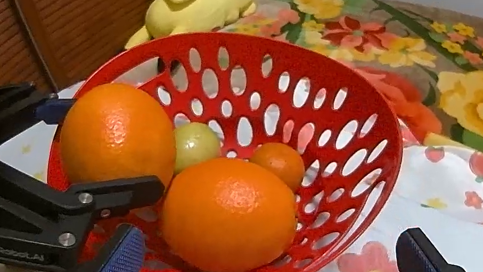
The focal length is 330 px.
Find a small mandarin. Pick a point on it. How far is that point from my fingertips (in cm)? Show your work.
Where the fingertips would meet: pixel (273, 225), depth ≈ 12.9 cm
Small mandarin: pixel (279, 162), depth ≈ 25.0 cm
Ahead = object depth - fingertip depth = 25.0 - 12.9 = 12.1 cm
Right of the fingertips ≈ 0.6 cm
Down from the fingertips ≈ -1.5 cm
Total distance = sqrt(ahead^2 + right^2 + down^2) = sqrt(12.1^2 + 0.6^2 + (-1.5)^2) = 12.2 cm
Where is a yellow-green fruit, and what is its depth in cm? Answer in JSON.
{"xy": [196, 144], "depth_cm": 26.6}
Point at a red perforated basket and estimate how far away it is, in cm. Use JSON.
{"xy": [348, 112], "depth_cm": 23.9}
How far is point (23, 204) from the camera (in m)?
0.115
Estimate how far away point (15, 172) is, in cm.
12.0
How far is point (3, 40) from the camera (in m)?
0.606
